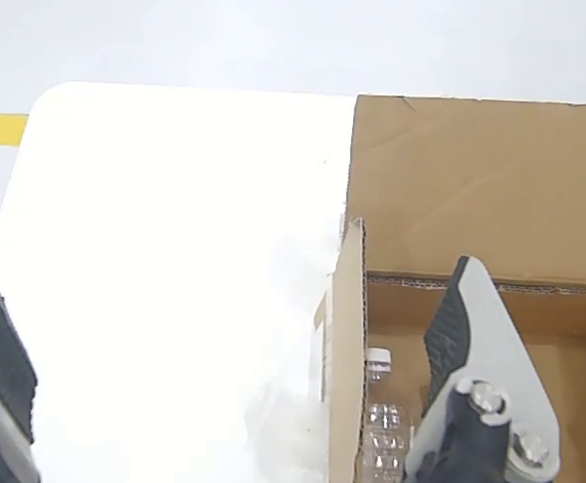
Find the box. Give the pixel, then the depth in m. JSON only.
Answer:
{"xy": [574, 197], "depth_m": 0.335}

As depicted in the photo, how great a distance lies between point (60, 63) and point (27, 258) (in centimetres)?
105.0

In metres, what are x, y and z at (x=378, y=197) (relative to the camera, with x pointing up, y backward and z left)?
(0.030, -0.331, -0.057)

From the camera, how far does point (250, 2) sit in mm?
1421

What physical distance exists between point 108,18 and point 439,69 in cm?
97.7

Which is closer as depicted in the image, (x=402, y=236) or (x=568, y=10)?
(x=402, y=236)

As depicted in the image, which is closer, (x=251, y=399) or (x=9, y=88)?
(x=251, y=399)

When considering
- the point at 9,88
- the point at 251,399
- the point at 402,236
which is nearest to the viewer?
the point at 402,236

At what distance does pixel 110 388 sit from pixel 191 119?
0.318 m

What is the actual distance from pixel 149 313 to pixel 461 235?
1.005ft

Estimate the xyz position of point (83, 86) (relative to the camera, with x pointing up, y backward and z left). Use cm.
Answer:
(19.5, -56.5, 26.2)

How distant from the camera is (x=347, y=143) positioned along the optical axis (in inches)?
22.28

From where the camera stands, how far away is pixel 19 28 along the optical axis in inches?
52.39

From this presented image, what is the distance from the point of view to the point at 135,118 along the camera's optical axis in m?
0.556

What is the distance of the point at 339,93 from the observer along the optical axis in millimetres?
1334

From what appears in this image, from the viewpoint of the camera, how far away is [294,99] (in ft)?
1.904

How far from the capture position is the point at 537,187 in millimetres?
333

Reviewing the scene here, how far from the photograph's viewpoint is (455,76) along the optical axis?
4.540ft
